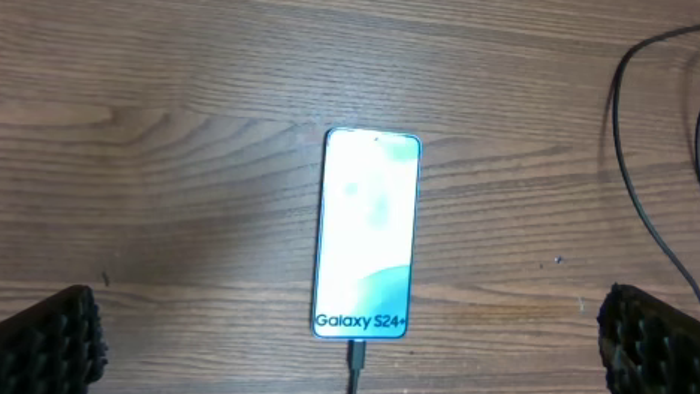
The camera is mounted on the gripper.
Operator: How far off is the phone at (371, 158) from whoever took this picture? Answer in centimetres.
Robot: Roughly 37.4 cm.
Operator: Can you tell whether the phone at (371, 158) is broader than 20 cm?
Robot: No.
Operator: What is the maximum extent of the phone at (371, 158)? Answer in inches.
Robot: Roughly 6.2 in.
